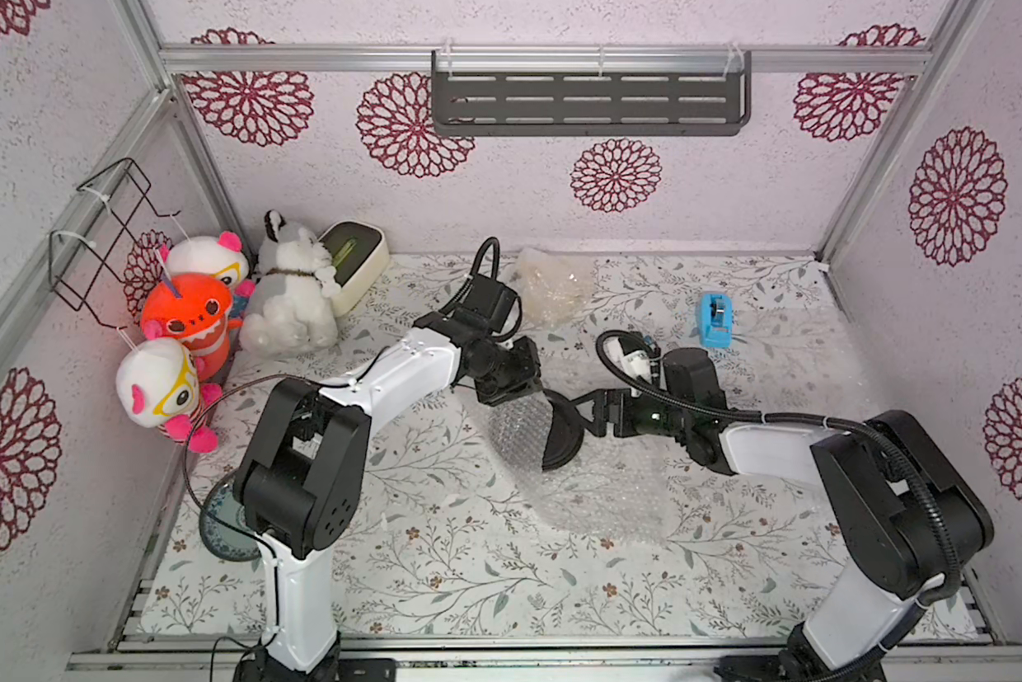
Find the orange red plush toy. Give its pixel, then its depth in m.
(190, 310), 0.907 m
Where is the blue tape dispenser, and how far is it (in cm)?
(717, 312), 110.5 cm
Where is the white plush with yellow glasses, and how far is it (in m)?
(158, 379), 0.819 m
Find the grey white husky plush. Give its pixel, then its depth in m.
(292, 310), 1.003 m
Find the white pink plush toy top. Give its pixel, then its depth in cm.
(222, 256), 96.0 cm
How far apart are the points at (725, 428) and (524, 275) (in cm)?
53.9
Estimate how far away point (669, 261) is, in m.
1.245
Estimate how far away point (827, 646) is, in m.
0.636
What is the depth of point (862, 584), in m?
0.557
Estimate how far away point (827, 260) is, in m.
1.270
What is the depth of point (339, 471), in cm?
50.4
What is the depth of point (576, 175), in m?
1.147
